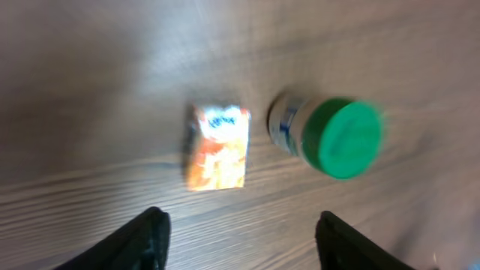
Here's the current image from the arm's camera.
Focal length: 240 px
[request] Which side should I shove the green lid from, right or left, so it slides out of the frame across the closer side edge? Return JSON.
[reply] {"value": "left"}
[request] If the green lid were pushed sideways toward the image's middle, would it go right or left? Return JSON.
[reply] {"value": "left"}
